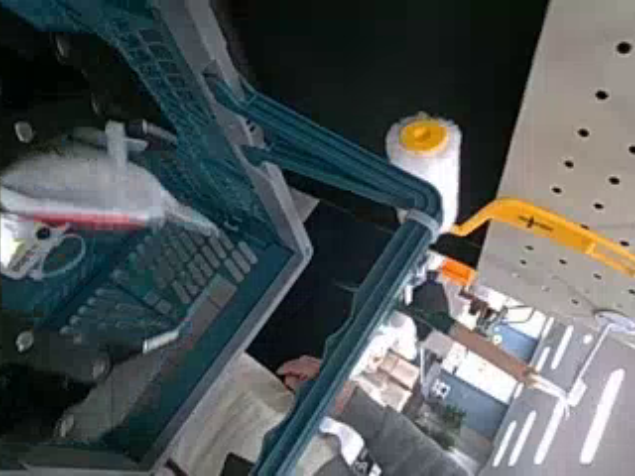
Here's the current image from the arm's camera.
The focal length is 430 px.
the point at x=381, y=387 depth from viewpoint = 139.4 centimeters
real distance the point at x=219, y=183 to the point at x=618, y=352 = 481.5 centimeters
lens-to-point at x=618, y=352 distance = 390.1 centimeters
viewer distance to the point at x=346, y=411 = 69.1 centimeters
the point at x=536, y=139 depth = 26.7 centimeters
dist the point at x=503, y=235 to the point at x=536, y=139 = 12.3 centimeters
